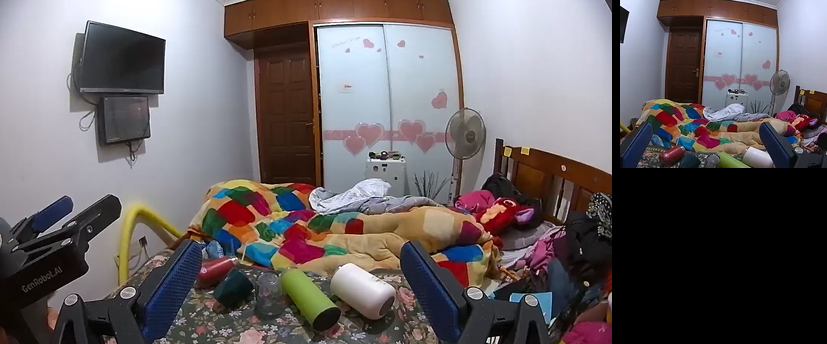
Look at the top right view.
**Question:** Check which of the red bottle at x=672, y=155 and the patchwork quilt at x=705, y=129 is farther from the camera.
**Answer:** Depth comparison of the red bottle at x=672, y=155 and the patchwork quilt at x=705, y=129: the farther is the patchwork quilt.

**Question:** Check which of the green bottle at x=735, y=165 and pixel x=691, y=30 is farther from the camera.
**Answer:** Depth comparison of the green bottle at x=735, y=165 and pixel x=691, y=30: the farther is pixel x=691, y=30.

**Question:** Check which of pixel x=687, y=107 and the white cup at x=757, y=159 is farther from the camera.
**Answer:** Depth comparison of pixel x=687, y=107 and the white cup at x=757, y=159: the farther is pixel x=687, y=107.

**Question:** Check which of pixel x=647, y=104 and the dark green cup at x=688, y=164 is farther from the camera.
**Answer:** Depth comparison of pixel x=647, y=104 and the dark green cup at x=688, y=164: the farther is pixel x=647, y=104.

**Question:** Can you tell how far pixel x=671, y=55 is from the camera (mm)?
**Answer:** The distance between the lens and pixel x=671, y=55 is 2816 millimetres.

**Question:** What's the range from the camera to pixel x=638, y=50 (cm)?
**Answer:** Pixel x=638, y=50 has a depth from the camera of 163.3 centimetres.

